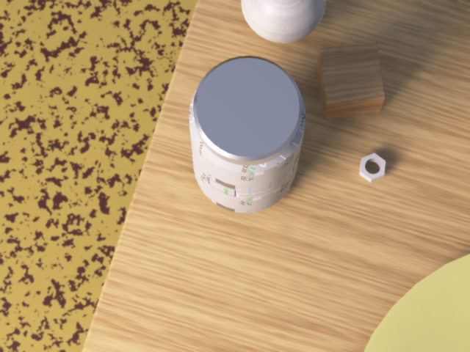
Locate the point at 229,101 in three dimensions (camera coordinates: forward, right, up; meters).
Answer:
(0.863, -0.003, 0.043)

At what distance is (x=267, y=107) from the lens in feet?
2.830

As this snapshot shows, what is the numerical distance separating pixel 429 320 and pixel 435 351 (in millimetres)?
21

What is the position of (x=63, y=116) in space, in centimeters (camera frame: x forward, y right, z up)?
(195.3, -22.5, 7.7)

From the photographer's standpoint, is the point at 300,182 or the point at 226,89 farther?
the point at 300,182

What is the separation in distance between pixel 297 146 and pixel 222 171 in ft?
0.154

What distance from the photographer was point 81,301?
189.7 cm

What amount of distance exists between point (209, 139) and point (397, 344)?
0.662 feet

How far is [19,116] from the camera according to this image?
1952mm

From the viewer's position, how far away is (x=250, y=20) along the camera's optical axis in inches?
38.86

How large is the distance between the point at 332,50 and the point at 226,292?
17.4 cm

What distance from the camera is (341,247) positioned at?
38.86 inches

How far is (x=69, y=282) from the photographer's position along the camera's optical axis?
190.2 centimetres

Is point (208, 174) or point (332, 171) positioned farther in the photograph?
point (332, 171)

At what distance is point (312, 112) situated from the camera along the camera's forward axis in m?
1.008

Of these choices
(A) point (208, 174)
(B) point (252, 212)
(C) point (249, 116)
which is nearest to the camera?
(C) point (249, 116)

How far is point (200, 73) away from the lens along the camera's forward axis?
1014 mm
